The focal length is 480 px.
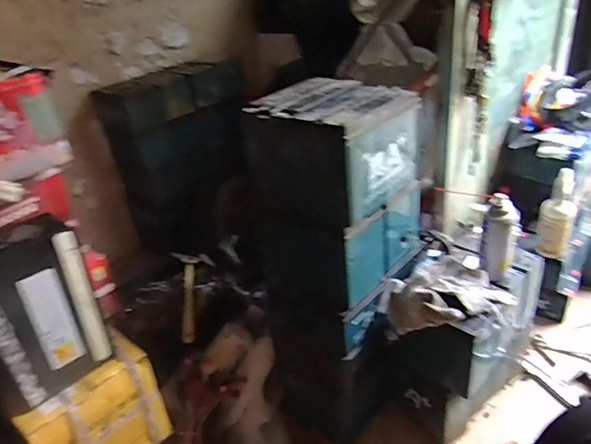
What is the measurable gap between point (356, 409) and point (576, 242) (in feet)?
2.433

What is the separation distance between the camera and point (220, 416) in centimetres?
102.9

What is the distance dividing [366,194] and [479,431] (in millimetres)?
626

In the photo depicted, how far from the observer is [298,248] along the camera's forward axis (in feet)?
3.074

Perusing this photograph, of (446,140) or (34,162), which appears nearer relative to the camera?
(34,162)

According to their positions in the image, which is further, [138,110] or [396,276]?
[138,110]

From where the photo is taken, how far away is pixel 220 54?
4.858 ft

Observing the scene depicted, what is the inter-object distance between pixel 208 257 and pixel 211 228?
80mm

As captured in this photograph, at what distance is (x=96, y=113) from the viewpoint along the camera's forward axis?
126.8 cm

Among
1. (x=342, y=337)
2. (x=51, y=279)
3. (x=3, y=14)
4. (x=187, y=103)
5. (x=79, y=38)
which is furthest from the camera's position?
(x=187, y=103)

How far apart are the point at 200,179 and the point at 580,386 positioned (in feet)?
3.481

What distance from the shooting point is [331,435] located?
103.6 cm

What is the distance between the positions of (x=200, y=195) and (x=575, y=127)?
3.356ft

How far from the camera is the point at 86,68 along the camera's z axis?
1.196m

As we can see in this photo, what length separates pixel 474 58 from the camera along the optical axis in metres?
1.009

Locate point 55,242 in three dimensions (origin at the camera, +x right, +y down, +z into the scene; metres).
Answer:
(-0.322, 0.029, 0.655)

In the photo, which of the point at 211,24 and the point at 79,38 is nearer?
the point at 79,38

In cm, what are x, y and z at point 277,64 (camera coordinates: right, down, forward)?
(-5.5, -49.5, 151.8)

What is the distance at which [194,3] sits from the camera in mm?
1364

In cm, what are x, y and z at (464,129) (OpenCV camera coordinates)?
(40.1, -21.6, 111.3)

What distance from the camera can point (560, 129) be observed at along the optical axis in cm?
127.1

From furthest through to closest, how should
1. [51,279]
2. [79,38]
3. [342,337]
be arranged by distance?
[79,38]
[342,337]
[51,279]

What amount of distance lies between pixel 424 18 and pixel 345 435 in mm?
959
